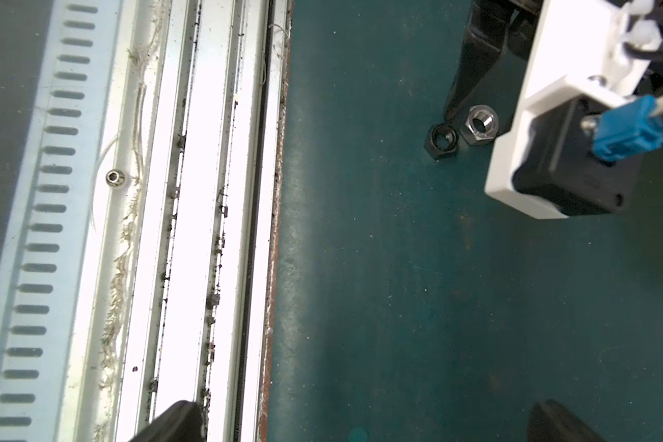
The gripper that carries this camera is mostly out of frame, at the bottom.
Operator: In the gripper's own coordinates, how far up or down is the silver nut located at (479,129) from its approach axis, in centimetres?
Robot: The up/down offset of the silver nut located at (479,129) from the tool axis, in the gripper's own frame, is 3.4 cm up.
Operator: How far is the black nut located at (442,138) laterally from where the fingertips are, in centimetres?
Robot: 5.8 cm to the right to line up with the black nut located at (442,138).
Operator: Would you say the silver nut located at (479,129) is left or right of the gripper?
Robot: Easy: right.
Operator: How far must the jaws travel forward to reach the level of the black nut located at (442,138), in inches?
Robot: About 7.5 in along the axis.
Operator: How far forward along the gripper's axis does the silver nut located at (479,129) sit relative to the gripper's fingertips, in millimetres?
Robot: Close to 199 mm.
